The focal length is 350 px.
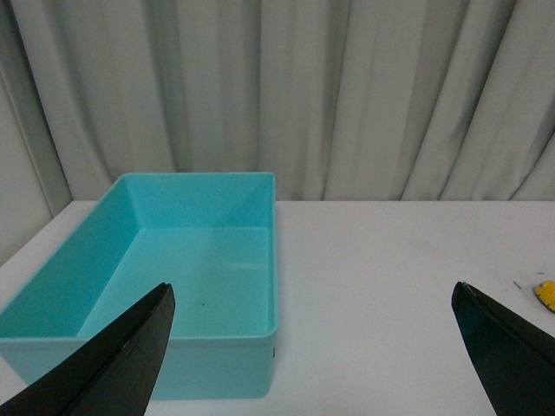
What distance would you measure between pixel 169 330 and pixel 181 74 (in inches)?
21.22

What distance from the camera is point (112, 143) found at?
60.9 cm

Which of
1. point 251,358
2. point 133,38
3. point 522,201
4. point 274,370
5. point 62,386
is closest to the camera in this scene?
point 62,386

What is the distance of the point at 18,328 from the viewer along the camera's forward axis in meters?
0.310

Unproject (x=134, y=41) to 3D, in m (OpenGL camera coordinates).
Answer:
(-0.211, 0.255, -0.510)

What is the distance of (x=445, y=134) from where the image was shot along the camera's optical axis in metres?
0.611

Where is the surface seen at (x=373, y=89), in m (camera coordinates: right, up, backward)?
(0.157, 0.202, -0.565)

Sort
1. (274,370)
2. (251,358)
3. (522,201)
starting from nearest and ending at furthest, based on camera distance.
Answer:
(251,358) → (274,370) → (522,201)

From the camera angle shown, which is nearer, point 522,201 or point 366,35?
point 366,35

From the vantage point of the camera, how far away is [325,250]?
1.857 ft

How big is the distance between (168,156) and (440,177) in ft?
1.653

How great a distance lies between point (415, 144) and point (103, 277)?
0.557 m

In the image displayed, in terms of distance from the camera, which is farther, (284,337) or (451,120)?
(451,120)

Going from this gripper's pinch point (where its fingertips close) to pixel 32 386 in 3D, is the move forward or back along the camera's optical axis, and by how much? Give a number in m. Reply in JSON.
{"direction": "back", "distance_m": 0.041}

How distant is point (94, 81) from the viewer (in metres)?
0.556

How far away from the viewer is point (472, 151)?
2.045 feet

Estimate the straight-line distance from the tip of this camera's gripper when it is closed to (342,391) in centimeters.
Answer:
29.6

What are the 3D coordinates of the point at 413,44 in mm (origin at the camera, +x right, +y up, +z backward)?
(210, 260, -530)

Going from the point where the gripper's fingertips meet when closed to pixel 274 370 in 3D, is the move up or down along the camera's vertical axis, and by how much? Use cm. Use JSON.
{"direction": "down", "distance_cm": 14.5}

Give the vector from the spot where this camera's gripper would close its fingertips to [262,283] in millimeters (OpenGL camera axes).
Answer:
(-29, -74, -366)

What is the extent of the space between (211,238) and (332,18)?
1.270 ft

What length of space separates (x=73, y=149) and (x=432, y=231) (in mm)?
657

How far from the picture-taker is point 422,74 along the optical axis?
1.856 feet

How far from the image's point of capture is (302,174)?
63.7 cm

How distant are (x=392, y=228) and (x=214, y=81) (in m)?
0.401

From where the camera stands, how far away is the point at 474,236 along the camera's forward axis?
0.615m
